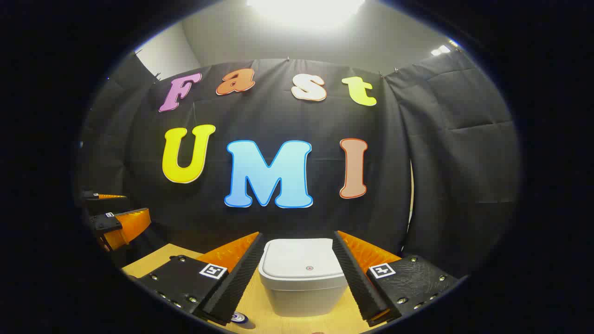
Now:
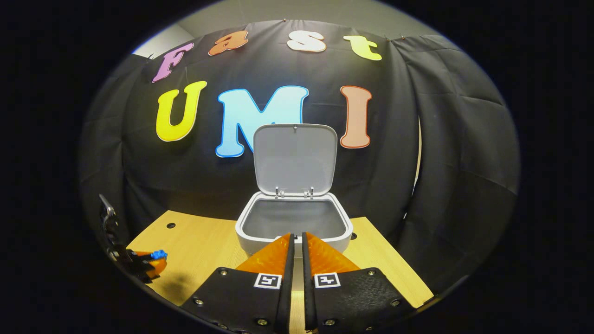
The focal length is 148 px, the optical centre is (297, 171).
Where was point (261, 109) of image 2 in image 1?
[268, 164]
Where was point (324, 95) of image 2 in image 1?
[325, 149]
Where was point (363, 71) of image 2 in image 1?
[359, 119]
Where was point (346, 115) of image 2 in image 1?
[345, 168]
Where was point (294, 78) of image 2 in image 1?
[298, 130]
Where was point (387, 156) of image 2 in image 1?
[382, 200]
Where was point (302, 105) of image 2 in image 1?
[305, 162]
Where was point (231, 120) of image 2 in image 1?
[240, 172]
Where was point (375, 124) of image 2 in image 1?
[370, 172]
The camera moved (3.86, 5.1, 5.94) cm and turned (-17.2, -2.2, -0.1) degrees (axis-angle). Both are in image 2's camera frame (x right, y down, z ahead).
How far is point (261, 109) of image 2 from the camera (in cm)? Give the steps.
Same point in image 1: (268, 164)
Lens distortion: too large to triangulate
Depth by eye: about 47.4 cm
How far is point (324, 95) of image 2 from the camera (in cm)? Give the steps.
Same point in image 1: (325, 149)
Lens distortion: too large to triangulate
Depth by eye: about 48.2 cm
